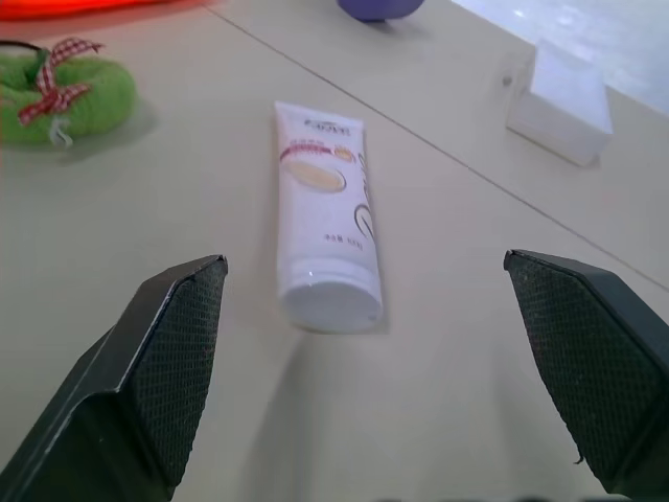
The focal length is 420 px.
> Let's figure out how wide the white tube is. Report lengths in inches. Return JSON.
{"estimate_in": 1.7}
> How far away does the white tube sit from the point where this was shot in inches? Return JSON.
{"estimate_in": 6.3}
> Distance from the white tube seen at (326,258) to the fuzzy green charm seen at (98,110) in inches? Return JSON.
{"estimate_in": 5.0}
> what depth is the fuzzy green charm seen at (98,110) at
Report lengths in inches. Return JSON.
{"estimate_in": 7.3}
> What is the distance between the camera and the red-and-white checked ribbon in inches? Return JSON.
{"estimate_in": 6.8}
